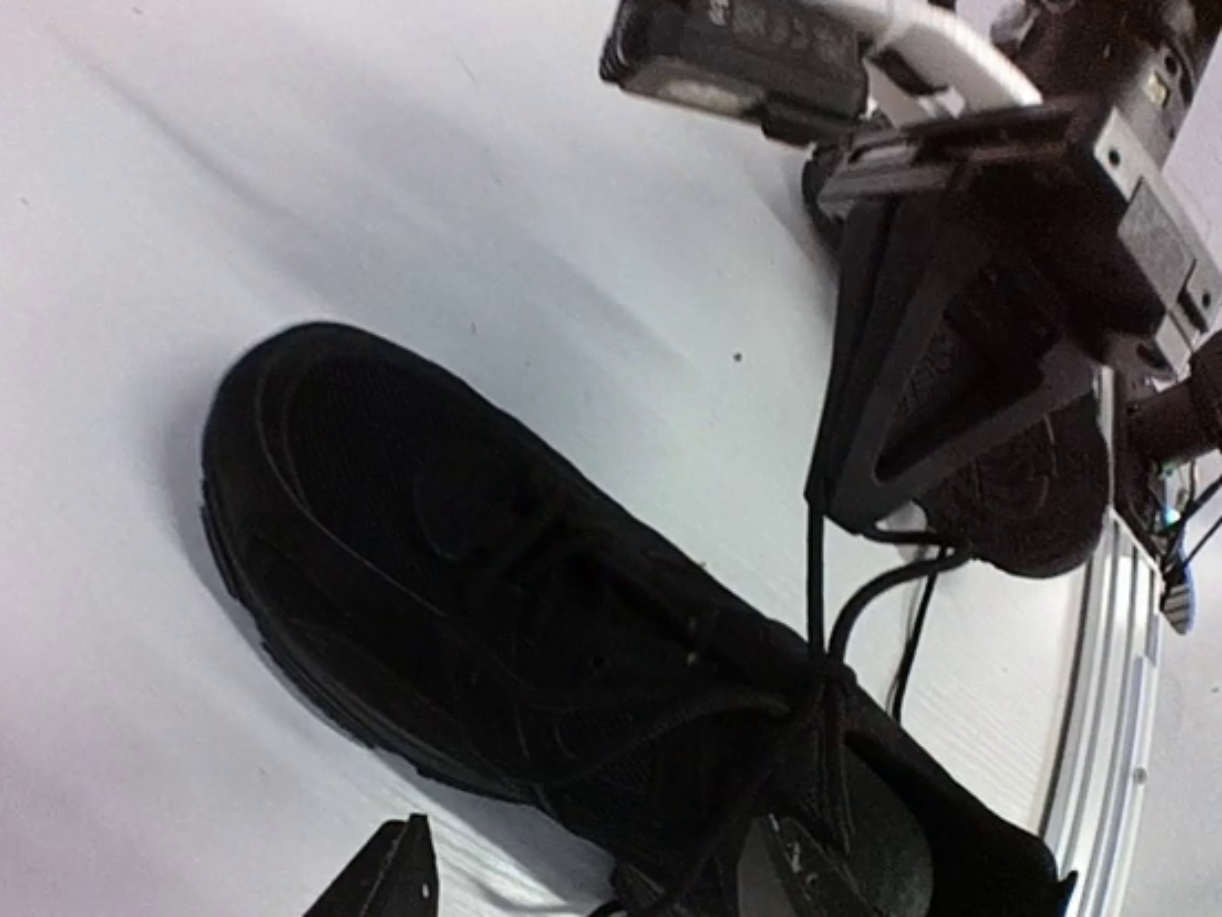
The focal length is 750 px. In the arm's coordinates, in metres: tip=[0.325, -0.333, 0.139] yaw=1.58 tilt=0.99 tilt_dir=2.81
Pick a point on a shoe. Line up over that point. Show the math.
Shoe: at (432, 574)
Where the gripper would land: (396, 823)
Gap right in the image ≈ -0.009 m (measured parallel to the ground, though from here the point appears right of the landing spot)
Gap up in the image ≈ 0.058 m
Image right, in the arm's axes = (cos(yaw), sin(yaw)) = (cos(1.58), sin(1.58)) = (-0.009, 1.000)
Image up, in the arm's axes = (-sin(yaw), cos(yaw)) = (-1.000, -0.009)
Move = gap right × image right + gap up × image up = -0.009 × (-0.009, 1.000) + 0.058 × (-1.000, -0.009) = (-0.058, -0.010) m
New position = tip + move = (0.325, -0.333) + (-0.058, -0.010) = (0.267, -0.343) m
Distance to move = √((-0.058)² + (-0.010)²) = 0.059 m
Lined up before the move (within 0.02 m)? 0.059 ≥ 0.02, so no
